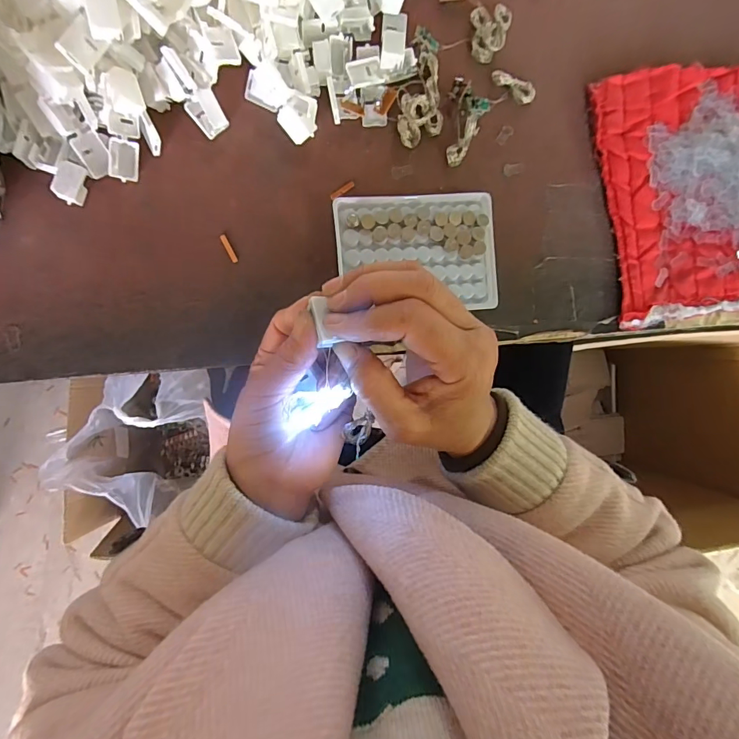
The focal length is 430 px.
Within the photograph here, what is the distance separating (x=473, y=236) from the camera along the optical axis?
34.8 cm

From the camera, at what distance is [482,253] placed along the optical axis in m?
0.35

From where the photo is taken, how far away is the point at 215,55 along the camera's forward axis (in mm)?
292

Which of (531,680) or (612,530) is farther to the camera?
(612,530)

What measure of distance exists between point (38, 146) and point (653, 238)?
0.49 m

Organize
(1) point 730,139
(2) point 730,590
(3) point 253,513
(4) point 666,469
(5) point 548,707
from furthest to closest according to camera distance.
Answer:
(2) point 730,590, (4) point 666,469, (1) point 730,139, (3) point 253,513, (5) point 548,707

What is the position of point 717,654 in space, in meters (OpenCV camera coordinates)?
(0.139, 0.114, 0.170)

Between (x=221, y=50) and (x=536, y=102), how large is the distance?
251 mm

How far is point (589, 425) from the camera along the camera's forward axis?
42.50 inches

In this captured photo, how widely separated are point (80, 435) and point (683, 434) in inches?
45.73

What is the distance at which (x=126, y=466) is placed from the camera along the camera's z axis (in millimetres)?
832

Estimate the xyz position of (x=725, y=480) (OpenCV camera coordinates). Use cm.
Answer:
(70.6, 21.9, 84.9)

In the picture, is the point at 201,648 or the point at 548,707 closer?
the point at 548,707

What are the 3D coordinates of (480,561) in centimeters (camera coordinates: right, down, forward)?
(5.4, 9.4, 20.7)

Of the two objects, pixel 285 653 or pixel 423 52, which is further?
pixel 423 52

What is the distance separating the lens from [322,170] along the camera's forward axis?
33.6 cm

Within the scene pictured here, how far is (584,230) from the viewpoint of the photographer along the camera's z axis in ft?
1.24

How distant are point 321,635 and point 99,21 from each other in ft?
1.18

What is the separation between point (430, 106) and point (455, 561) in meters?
0.33

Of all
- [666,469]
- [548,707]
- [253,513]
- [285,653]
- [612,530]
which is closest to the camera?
[548,707]

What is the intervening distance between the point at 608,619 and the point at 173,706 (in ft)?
0.64

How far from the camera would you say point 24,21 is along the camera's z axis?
262 mm

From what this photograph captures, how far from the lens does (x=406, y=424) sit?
22.9cm
